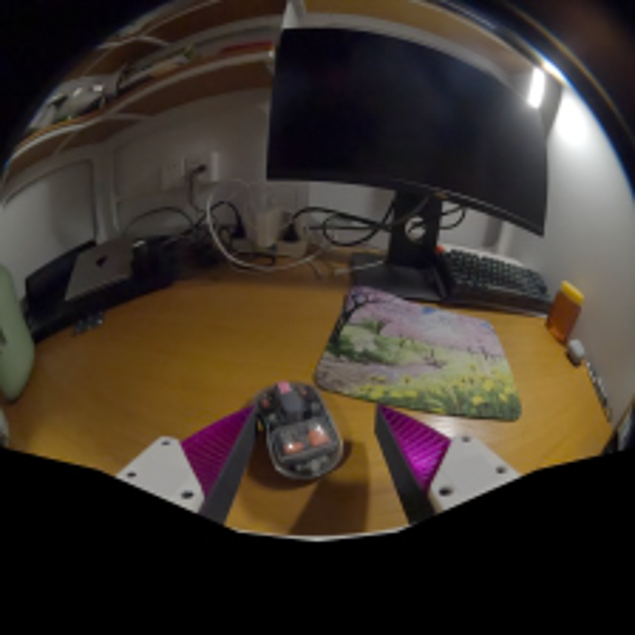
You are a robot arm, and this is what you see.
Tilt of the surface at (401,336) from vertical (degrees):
89
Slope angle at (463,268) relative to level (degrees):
14
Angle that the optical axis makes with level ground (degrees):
35
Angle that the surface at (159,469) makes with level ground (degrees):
32
